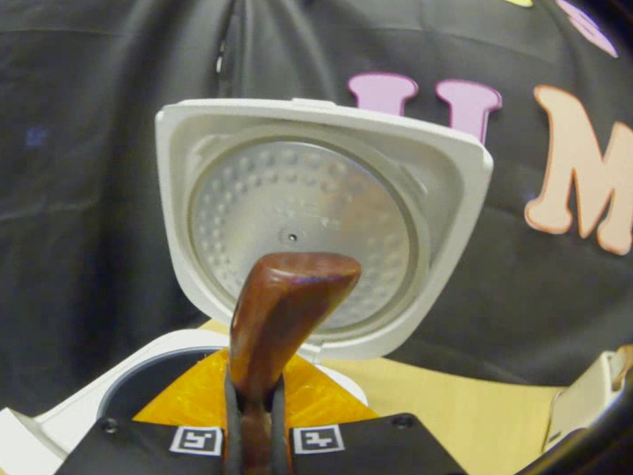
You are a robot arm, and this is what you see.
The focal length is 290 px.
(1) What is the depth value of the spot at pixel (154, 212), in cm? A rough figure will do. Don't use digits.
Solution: Fifty-six centimetres
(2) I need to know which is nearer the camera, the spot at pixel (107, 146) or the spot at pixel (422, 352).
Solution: The spot at pixel (107, 146)
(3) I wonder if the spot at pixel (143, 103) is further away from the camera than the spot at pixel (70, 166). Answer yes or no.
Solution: Yes
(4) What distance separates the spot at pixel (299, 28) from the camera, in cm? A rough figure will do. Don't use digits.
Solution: Forty-nine centimetres
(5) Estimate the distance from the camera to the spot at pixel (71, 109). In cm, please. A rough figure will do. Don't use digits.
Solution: Thirty-three centimetres
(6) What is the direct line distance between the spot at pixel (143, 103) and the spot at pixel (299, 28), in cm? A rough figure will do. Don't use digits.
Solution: Forty centimetres
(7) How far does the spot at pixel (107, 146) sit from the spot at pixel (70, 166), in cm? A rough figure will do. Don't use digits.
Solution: Nine centimetres
